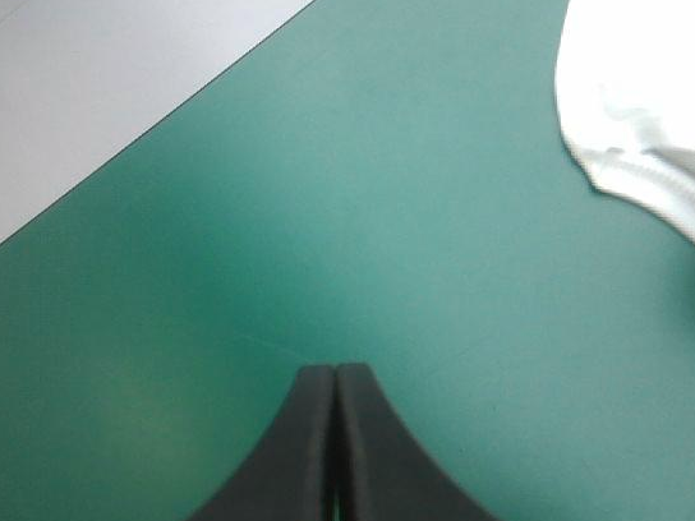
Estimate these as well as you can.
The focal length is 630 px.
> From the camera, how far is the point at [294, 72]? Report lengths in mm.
524 mm
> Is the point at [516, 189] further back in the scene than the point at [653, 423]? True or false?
True
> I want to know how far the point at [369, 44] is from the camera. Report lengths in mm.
511 mm
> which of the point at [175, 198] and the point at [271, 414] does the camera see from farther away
The point at [175, 198]
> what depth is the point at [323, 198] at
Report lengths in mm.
471 mm
